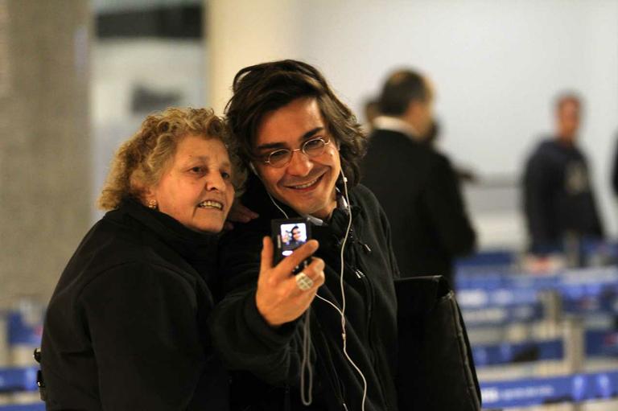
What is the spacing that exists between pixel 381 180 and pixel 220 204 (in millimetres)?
3703

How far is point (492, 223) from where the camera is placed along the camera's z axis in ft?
66.1

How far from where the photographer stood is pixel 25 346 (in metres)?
8.57

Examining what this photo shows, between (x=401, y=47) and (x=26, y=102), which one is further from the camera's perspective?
(x=401, y=47)

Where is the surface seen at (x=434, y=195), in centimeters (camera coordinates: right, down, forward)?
(51, -4, 729)

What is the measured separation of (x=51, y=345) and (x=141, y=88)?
13065 millimetres

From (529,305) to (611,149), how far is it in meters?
10.1

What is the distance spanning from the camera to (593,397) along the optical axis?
6472mm

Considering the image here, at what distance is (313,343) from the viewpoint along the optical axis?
3598 mm

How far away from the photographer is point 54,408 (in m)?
3.52

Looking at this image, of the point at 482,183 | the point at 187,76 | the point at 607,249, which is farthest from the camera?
the point at 482,183

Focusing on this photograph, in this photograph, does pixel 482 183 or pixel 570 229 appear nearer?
pixel 570 229

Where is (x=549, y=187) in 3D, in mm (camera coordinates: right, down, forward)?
(1955, -144, 14677)

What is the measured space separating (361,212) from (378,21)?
48.6 feet

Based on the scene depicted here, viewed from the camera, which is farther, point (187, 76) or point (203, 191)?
point (187, 76)

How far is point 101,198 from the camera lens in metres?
3.70

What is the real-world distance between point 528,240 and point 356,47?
3.67 m

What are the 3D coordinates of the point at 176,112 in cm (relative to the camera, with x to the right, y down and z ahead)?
(-27, -19, 364)

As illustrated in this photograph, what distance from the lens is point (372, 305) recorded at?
12.6ft

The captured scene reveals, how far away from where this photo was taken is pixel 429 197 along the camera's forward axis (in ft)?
23.9

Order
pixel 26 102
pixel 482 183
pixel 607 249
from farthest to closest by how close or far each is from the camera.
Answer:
pixel 482 183, pixel 607 249, pixel 26 102

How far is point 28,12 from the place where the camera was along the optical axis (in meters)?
10.3

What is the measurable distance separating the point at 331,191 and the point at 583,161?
1132 centimetres
